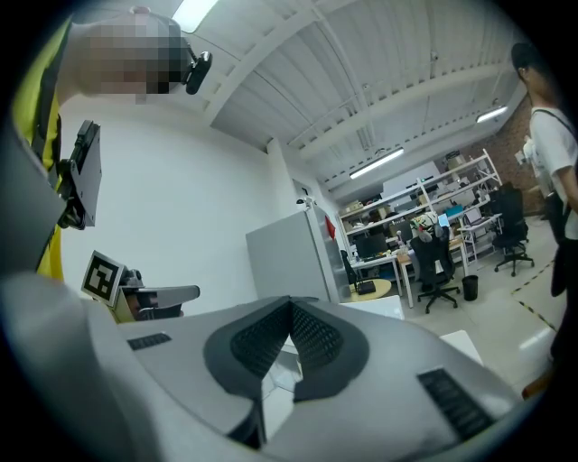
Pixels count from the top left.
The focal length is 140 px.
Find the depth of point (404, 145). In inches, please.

approx. 91.1 inches

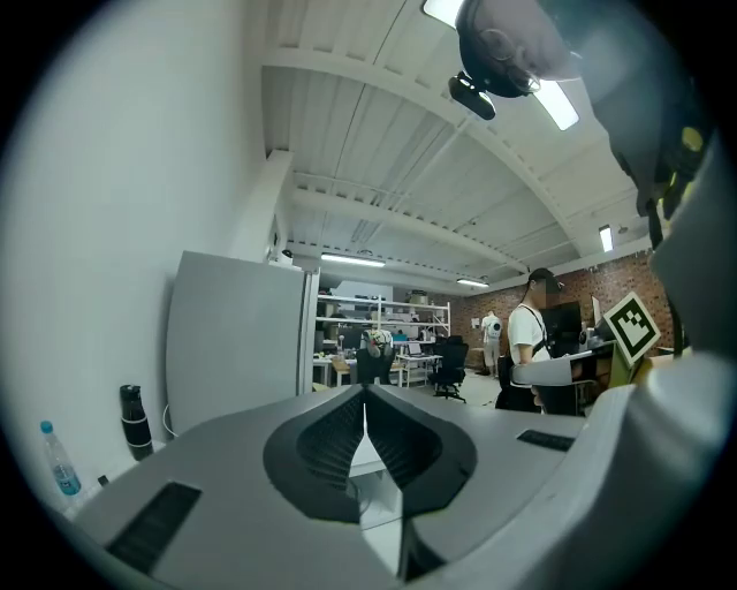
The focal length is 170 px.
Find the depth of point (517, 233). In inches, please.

approx. 95.3 inches

